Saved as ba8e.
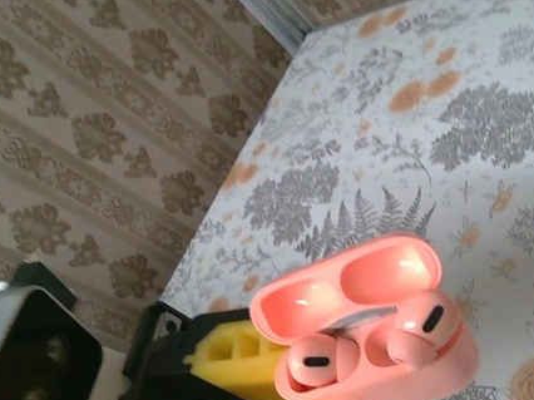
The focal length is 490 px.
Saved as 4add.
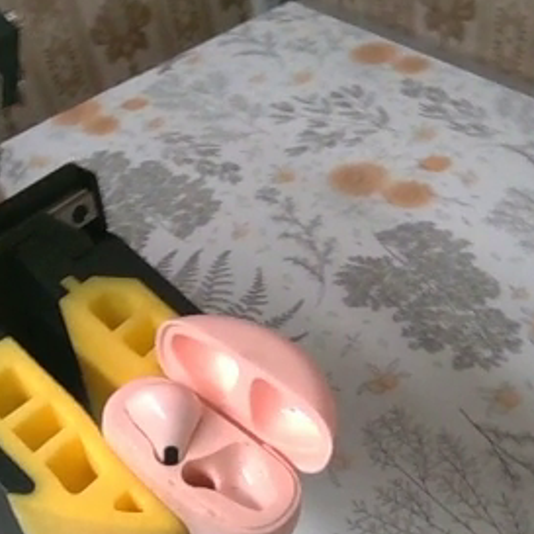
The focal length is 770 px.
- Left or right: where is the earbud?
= left
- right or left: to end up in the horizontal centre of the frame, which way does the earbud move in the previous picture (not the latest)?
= left
